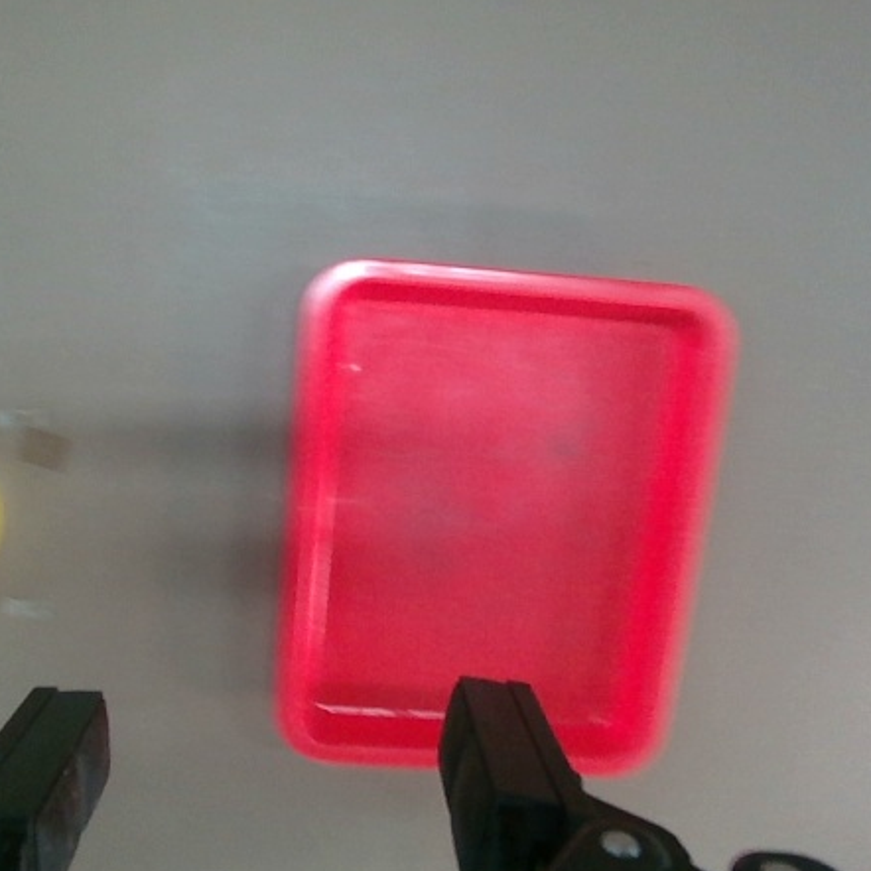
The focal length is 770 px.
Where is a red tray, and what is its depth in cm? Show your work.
Pixel: (507, 430)
Endpoints: (291, 505), (699, 538)
Apparent size = √((699 − 291)² + (538 − 505)²) = 409 px
Physical size ≈ 26.5 cm
Distance = focal length × physical size / apparent size = 770 × 26.5 / 409 = 49.9 cm
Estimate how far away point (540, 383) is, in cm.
49.7
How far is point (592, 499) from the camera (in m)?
0.513
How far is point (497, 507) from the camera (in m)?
0.512
